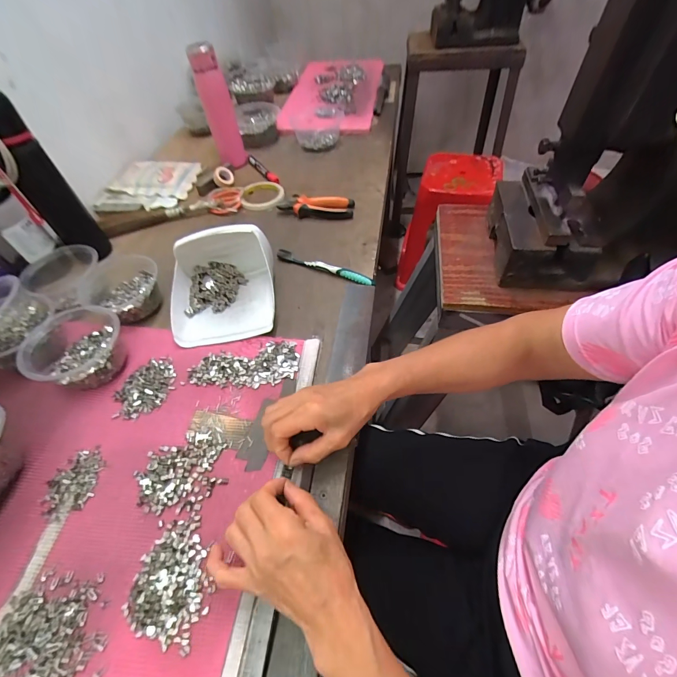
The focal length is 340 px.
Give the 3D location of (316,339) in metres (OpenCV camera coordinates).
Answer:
(-0.031, 0.002, 0.485)

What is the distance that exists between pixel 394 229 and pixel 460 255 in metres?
1.165

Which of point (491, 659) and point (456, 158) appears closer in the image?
point (491, 659)

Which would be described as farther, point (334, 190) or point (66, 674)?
point (334, 190)

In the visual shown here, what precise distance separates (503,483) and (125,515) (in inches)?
20.07

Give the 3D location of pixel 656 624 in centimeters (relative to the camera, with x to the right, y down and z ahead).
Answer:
(18.4, 16.5, 19.4)

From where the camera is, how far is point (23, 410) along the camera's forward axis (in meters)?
0.444

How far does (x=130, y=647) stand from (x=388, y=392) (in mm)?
321

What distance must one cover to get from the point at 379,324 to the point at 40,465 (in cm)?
121.3

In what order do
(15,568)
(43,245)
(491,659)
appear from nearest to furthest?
(15,568), (491,659), (43,245)

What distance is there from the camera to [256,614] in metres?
0.289

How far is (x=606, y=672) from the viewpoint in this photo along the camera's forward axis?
21.1 centimetres

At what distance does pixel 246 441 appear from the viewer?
1.309ft

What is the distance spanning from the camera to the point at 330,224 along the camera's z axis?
0.667 meters

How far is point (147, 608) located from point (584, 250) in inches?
27.27

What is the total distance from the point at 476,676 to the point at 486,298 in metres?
0.504

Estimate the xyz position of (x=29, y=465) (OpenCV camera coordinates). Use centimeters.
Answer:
(-35.6, 14.7, 39.4)

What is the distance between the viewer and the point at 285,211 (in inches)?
27.12

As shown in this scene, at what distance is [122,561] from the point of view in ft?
1.085

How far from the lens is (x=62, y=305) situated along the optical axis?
547 millimetres

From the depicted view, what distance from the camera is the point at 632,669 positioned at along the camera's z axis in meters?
0.193

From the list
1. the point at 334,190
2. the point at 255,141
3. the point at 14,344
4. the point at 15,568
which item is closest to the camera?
the point at 15,568

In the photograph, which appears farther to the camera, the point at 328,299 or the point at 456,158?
the point at 456,158
